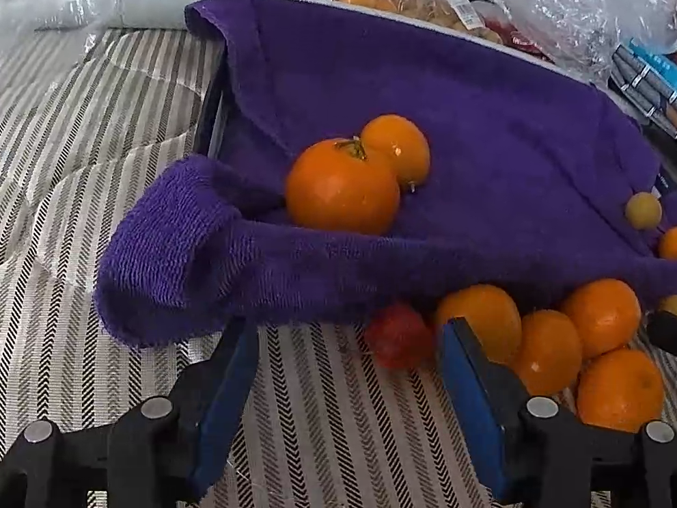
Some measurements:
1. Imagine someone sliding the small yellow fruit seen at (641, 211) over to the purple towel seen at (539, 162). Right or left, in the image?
left
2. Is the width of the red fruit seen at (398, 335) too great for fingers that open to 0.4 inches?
Yes
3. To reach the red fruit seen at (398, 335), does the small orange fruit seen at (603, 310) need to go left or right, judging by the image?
left
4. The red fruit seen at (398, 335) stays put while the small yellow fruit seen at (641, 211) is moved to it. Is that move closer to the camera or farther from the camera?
closer
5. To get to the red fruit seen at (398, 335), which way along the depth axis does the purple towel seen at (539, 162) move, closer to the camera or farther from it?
closer
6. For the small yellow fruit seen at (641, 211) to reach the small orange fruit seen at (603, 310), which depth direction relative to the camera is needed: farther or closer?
closer
